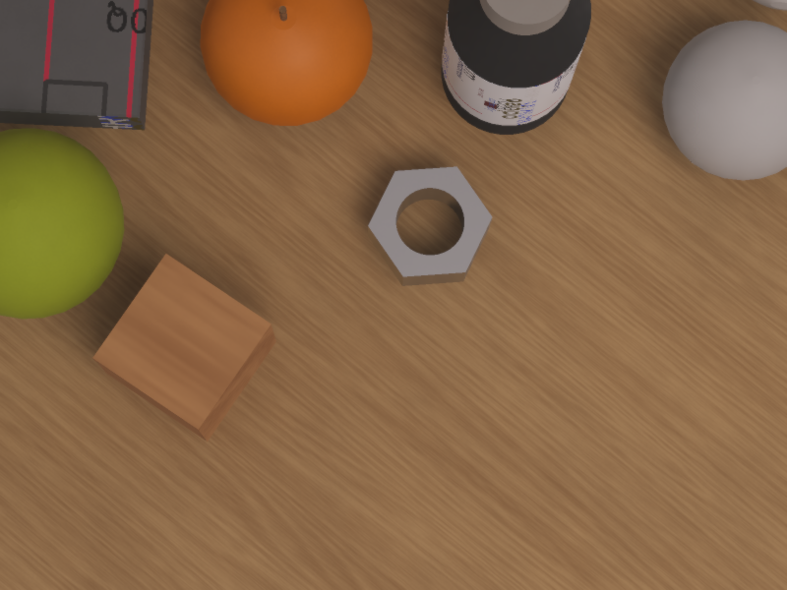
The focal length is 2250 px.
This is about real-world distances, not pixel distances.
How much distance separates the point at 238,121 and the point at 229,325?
0.09 meters

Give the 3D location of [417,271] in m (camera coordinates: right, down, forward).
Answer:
(0.009, -0.008, 0.799)

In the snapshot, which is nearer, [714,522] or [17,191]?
[17,191]

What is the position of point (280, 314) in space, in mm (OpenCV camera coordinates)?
(-41, 7, 817)

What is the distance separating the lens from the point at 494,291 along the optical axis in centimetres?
81.9

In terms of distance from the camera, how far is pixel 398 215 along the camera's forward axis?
820mm

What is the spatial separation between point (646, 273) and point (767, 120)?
78 mm

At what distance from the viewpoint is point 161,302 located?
773mm

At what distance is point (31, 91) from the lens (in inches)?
31.80

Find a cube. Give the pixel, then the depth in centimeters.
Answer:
[186,347], 77.0 centimeters

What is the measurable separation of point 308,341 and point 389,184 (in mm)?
65

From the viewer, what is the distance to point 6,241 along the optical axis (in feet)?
2.48

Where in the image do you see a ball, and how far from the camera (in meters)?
(53, 223), 0.757 meters

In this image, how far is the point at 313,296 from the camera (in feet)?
2.68

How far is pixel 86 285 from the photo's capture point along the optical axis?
0.78m

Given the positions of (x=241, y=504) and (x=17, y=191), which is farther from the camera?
(x=241, y=504)

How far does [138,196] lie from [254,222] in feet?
0.14

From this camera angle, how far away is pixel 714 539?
806mm
